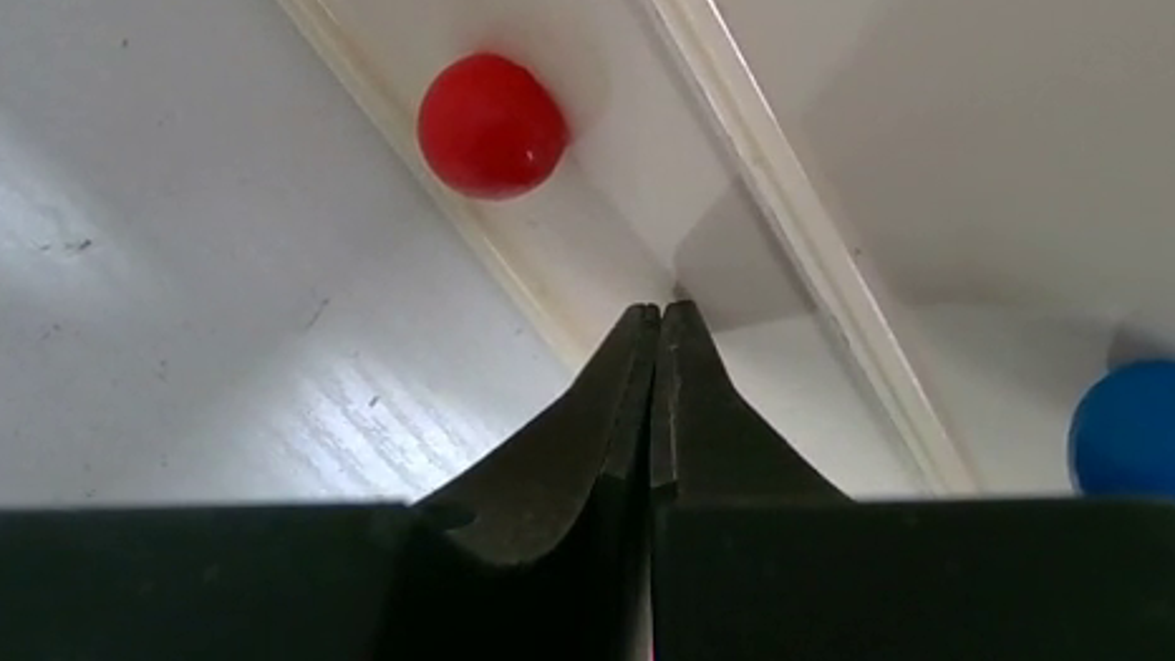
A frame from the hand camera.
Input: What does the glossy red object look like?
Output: It looks like a smooth, rounded ball or knob.
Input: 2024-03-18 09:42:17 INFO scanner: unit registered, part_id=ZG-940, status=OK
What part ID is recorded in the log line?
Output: The recorded part ID is ZG-940.
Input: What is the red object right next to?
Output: It is right next to a pale, narrow edge that runs diagonally across the picture.
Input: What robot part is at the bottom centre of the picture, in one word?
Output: Gripper
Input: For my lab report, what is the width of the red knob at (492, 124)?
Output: 0.019 meters
